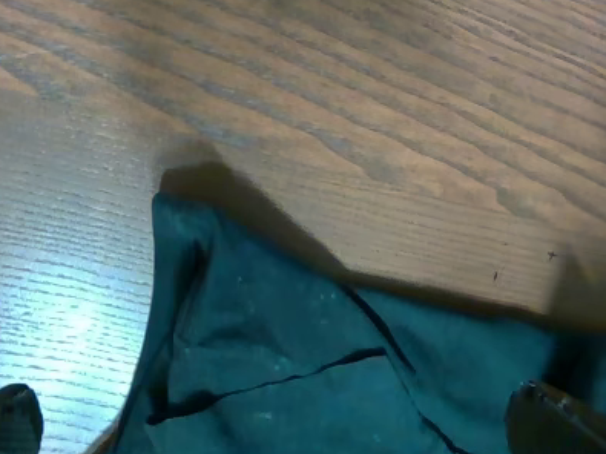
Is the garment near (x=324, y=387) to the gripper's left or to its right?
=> right
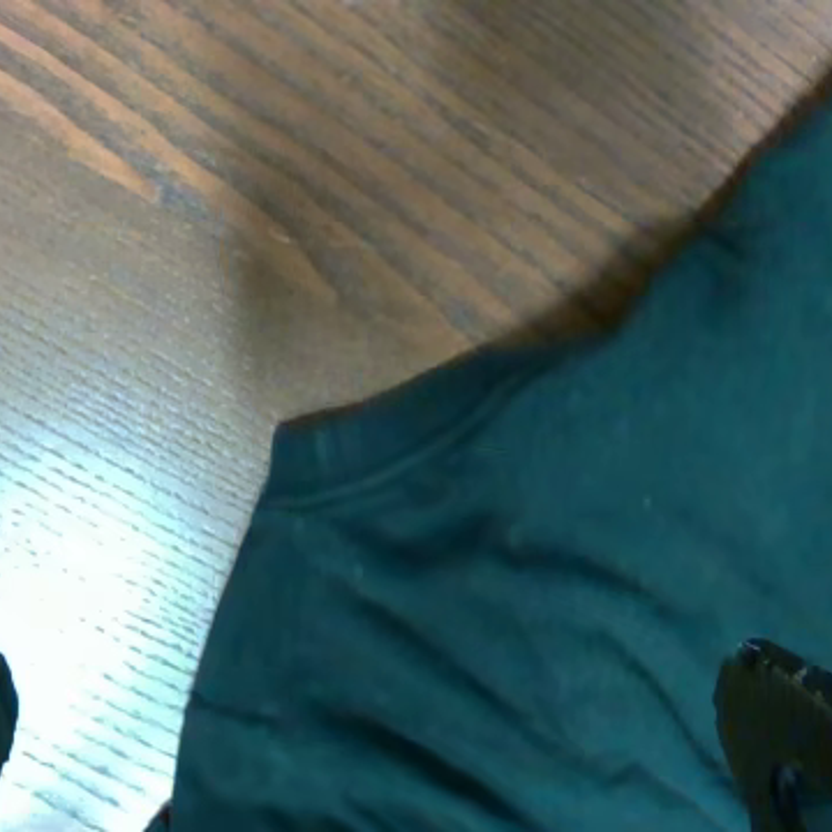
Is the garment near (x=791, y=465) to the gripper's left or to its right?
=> right
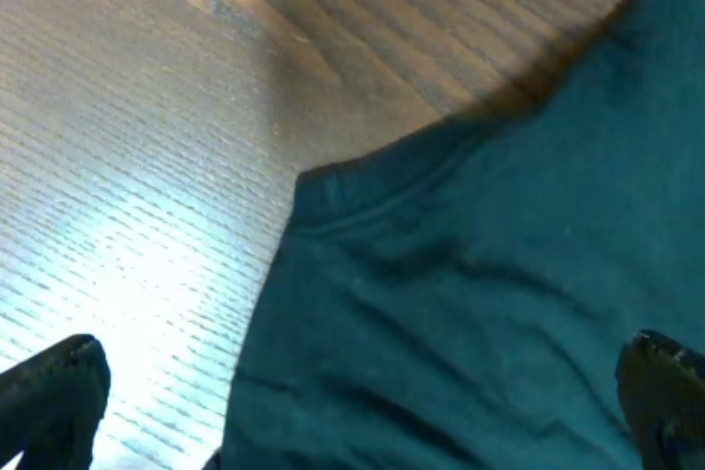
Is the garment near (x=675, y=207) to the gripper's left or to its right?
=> right
